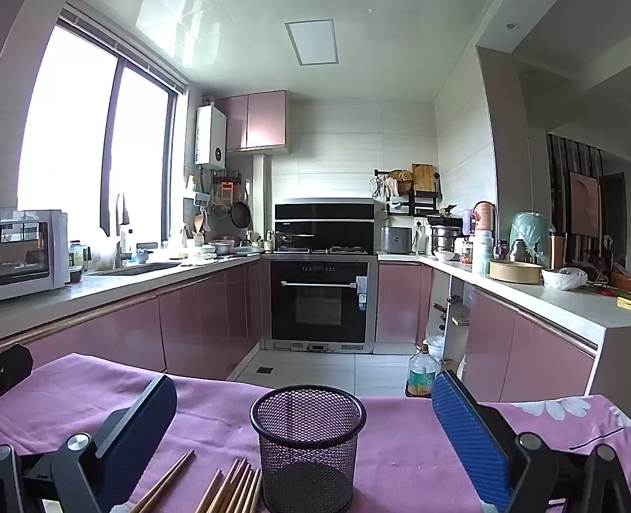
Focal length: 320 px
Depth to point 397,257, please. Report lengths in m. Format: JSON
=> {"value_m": 2.29}
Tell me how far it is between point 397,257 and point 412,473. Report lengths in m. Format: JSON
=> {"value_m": 2.13}
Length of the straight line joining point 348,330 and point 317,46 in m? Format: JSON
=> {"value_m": 2.12}
